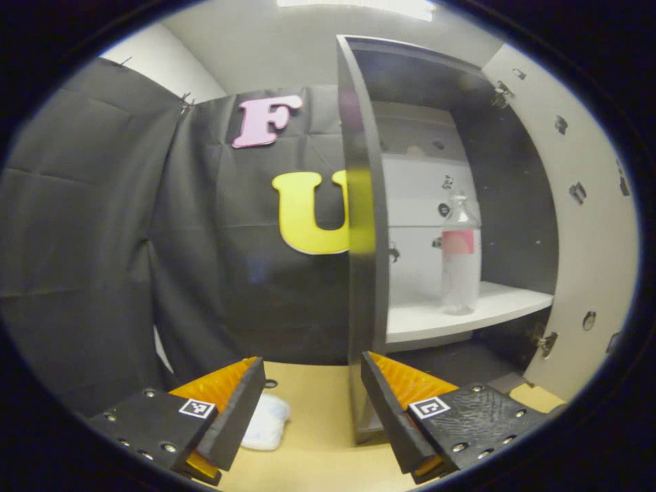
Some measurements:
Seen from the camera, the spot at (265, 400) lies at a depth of 357 millimeters.
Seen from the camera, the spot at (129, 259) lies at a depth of 593 millimeters.
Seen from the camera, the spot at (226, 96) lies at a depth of 877 millimeters.
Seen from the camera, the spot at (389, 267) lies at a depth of 235 millimeters.
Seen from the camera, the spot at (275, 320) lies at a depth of 737 millimeters.
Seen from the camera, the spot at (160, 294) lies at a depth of 703 millimeters.
